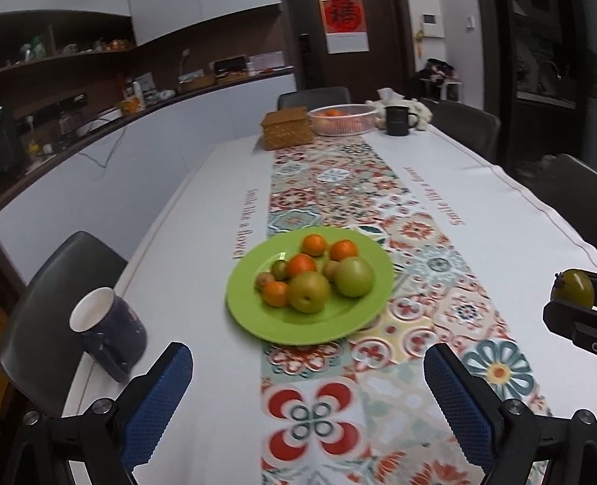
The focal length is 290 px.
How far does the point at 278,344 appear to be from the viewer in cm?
32.0

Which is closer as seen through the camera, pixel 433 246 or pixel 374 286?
pixel 374 286

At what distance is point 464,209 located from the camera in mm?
485

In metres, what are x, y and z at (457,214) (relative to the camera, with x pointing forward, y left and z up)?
(0.476, -0.287, 0.055)

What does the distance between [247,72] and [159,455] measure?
7.160ft

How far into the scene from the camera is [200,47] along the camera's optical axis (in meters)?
1.761

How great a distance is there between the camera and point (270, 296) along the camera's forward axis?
349 mm

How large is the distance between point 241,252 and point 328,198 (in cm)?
21.7

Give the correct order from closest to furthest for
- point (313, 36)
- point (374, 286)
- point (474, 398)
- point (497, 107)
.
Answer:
point (474, 398) → point (374, 286) → point (497, 107) → point (313, 36)

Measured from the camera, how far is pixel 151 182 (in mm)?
1469

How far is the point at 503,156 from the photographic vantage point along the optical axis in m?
1.649

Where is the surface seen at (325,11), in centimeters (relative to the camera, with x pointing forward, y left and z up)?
(179.8, -19.6, 185.5)

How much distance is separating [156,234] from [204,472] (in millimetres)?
520

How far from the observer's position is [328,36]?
1.926 m

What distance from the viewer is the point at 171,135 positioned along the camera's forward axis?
177.6 cm

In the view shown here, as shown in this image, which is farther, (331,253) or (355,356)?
(331,253)

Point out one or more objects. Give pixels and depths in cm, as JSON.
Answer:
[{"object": "dark mug", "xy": [109, 333], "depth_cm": 28.1}, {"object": "black mug", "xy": [397, 120], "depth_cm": 87.0}, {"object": "wicker box", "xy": [288, 128], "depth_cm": 90.4}]

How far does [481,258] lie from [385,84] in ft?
7.548
